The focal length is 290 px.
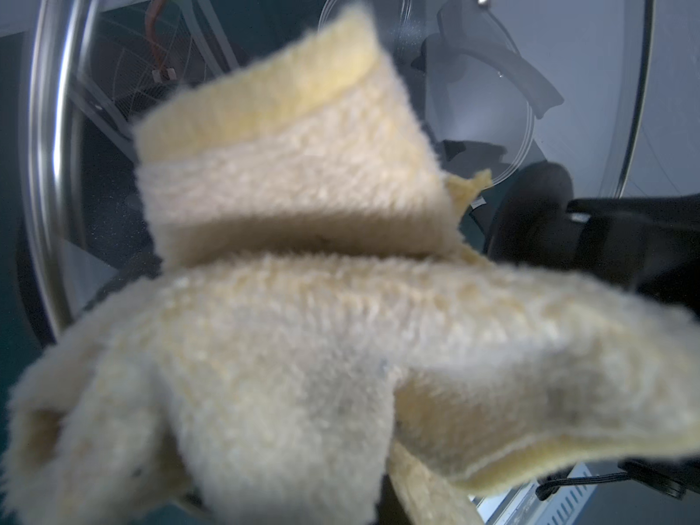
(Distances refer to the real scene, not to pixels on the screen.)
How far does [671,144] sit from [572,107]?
0.136m

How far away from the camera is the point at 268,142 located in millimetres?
49

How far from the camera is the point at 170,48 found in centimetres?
35.2

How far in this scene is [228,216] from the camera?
0.053m

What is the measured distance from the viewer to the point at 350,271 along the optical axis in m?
0.052

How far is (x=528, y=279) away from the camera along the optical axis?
0.185 feet

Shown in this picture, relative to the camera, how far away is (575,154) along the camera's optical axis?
21.07 inches

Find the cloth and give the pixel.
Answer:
(303, 318)

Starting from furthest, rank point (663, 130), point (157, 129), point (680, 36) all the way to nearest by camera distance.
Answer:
point (663, 130) → point (680, 36) → point (157, 129)

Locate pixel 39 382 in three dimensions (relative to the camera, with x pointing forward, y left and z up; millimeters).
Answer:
(62, 70, -25)

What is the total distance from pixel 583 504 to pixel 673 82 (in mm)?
543

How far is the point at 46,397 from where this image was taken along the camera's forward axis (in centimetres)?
6.2

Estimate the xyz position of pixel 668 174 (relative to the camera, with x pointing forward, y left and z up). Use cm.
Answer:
(46.2, -47.2, 12.3)

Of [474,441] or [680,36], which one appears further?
[680,36]

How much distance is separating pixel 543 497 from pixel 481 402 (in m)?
0.478

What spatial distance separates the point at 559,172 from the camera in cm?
13.6

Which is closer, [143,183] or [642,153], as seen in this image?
[143,183]

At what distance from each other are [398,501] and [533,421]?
3.4 cm
